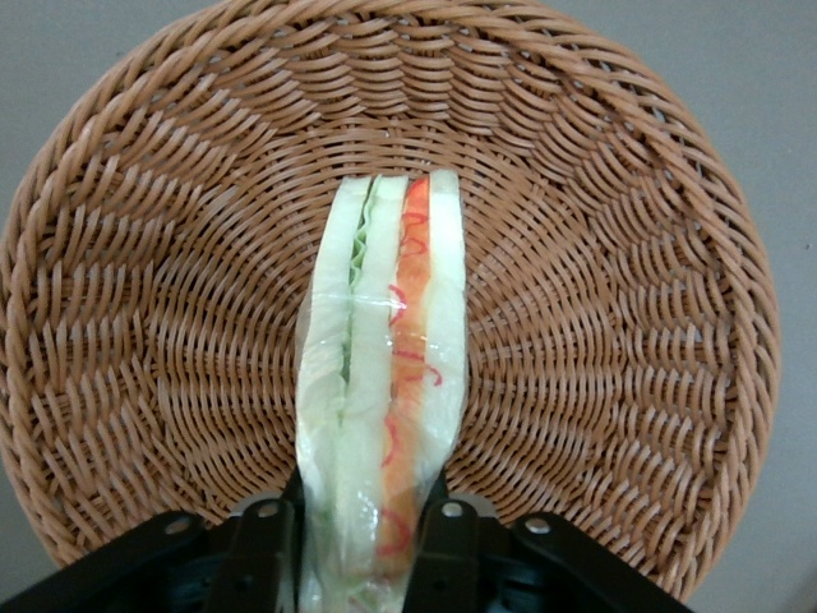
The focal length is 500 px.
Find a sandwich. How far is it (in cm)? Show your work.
Location: (382, 382)
Endpoints: (296, 391), (466, 391)
Span in the image = 466 − 296 = 170 px
Physical span ≈ 4.8 cm
Depth = focal length × physical span ÷ span in the image = 500 × 4.8 ÷ 170 = 14.1 cm
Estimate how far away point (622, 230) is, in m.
0.203
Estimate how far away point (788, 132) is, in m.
0.221
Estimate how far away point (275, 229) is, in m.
0.214
